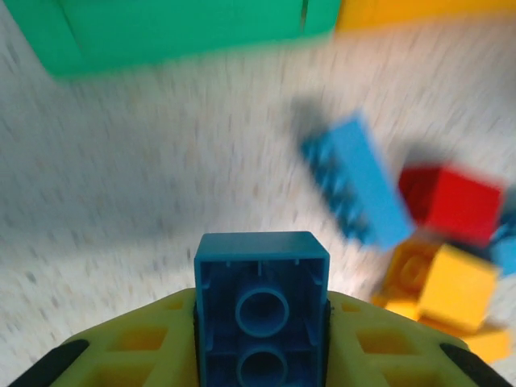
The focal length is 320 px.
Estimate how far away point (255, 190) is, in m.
0.165
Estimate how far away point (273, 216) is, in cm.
16.7
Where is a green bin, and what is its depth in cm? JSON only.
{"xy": [185, 32], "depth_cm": 12.4}
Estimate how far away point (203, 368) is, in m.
0.077
